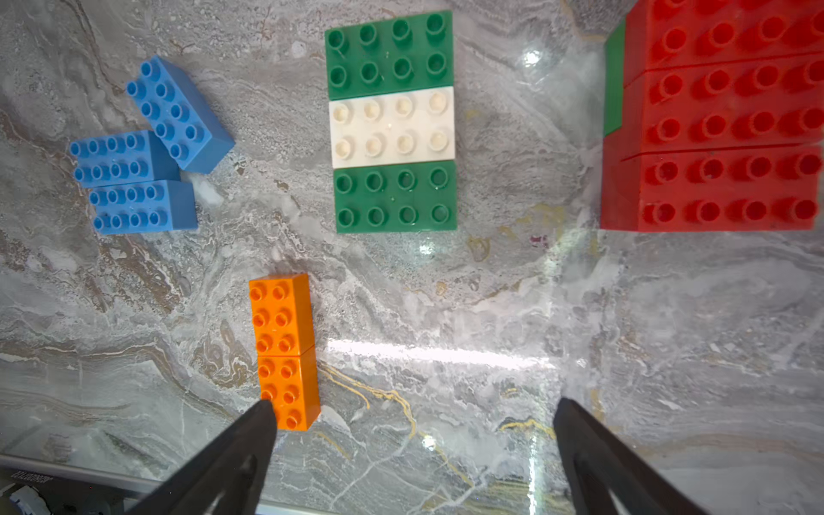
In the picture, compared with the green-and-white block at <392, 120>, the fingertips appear lower.
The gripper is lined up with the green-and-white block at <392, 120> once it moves 1 cm left and 8 cm up.
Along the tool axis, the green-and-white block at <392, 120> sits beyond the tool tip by 9 cm.
